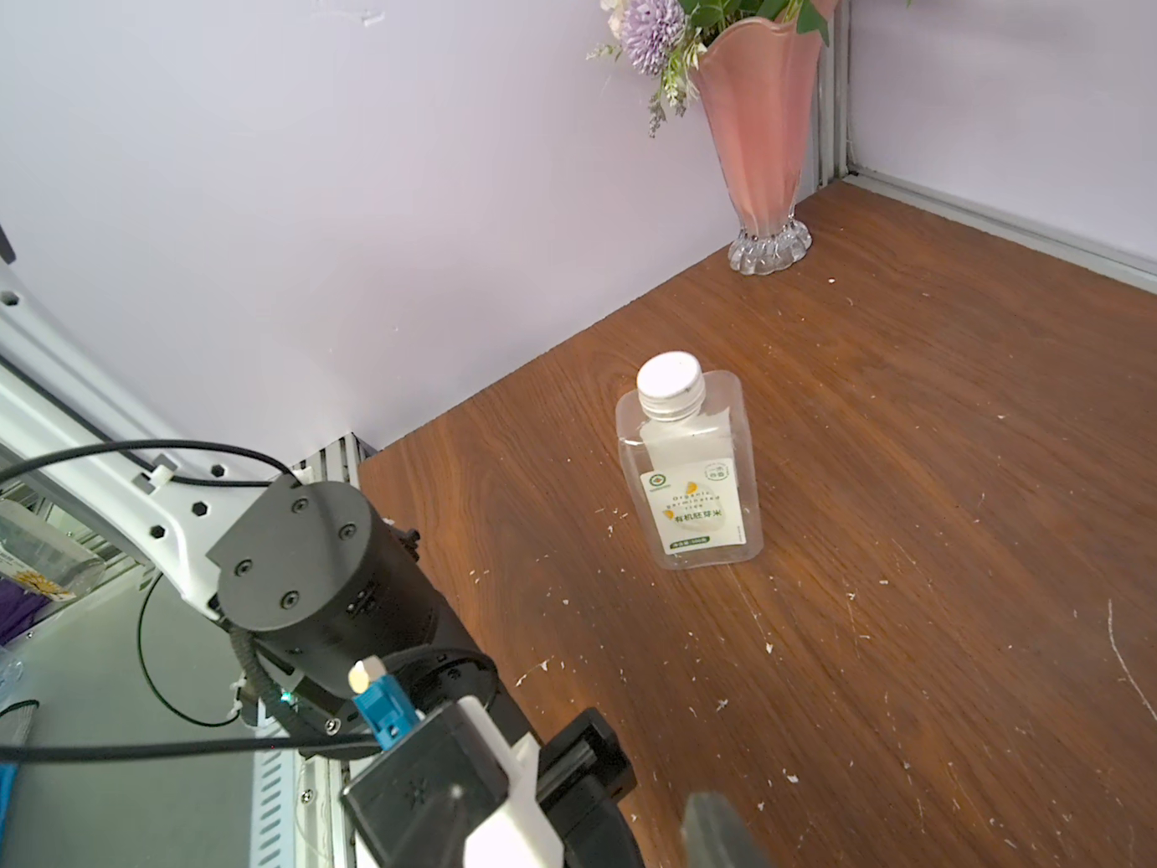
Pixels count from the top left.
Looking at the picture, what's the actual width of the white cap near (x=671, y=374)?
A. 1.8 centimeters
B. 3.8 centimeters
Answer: B
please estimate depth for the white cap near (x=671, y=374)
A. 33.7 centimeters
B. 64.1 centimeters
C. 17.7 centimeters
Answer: A
